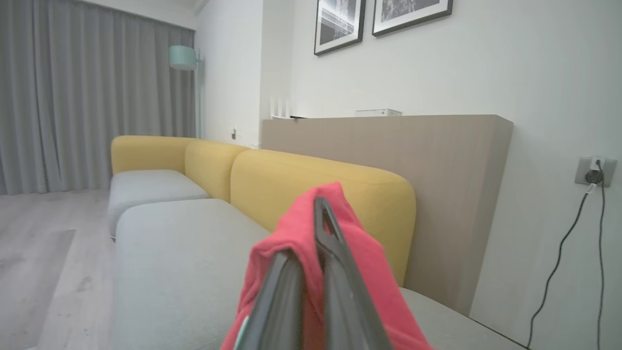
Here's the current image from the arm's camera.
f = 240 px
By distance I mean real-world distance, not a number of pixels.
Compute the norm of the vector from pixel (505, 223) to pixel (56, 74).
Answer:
around 3.92 m
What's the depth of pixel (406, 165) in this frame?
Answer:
around 0.94 m
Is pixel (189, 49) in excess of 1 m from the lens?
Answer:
yes
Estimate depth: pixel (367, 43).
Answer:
around 1.35 m
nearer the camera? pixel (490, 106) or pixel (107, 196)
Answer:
pixel (490, 106)
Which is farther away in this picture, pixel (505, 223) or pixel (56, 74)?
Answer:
pixel (56, 74)
